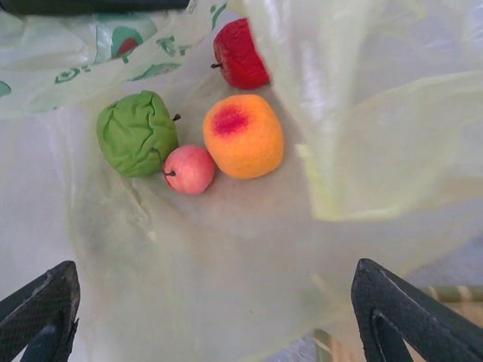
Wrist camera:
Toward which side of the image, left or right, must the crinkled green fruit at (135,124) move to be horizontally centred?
right
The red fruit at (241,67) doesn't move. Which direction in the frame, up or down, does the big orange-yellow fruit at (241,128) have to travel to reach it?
up
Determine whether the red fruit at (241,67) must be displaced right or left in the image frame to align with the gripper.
left
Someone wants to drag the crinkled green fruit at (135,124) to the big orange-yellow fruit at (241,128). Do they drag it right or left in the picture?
right
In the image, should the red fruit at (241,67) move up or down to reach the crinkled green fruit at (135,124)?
down
